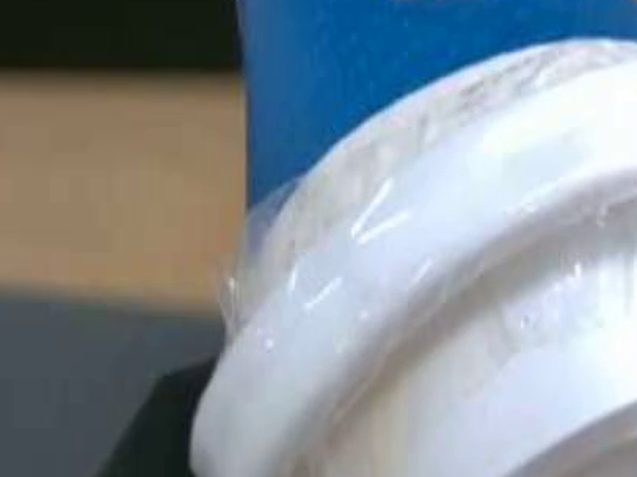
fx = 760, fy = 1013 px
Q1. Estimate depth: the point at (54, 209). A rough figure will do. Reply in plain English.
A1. Approximately 46 cm.

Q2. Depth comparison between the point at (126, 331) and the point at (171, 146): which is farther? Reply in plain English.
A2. My answer is the point at (171, 146).

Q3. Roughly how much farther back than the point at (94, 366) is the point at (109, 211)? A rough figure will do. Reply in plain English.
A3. Estimated 8 cm.

